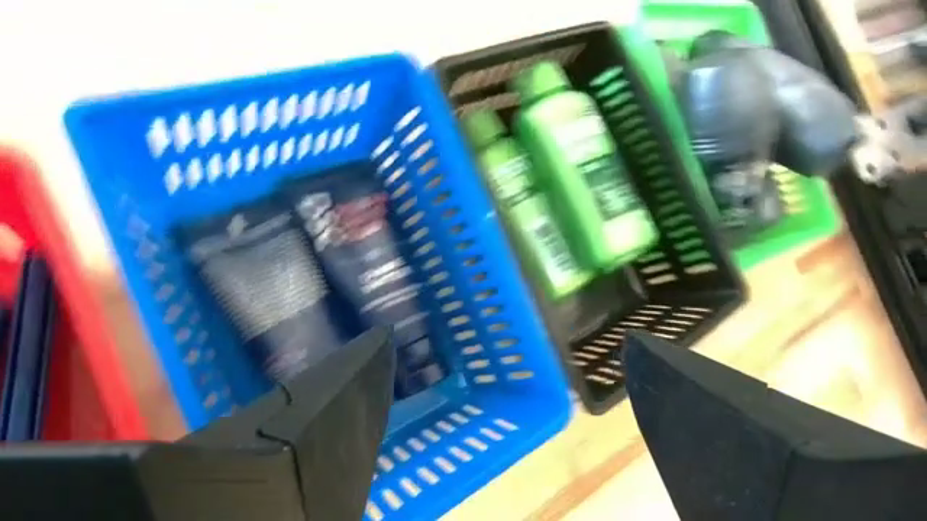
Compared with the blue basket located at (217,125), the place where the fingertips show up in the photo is lower.
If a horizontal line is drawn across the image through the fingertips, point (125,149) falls above it.
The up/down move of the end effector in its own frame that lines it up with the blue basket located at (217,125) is 5 cm up.
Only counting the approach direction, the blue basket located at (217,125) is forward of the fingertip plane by 6 cm.
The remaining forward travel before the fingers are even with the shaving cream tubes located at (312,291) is 7 cm.
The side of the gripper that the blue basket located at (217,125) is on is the left.
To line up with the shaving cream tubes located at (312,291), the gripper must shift left.
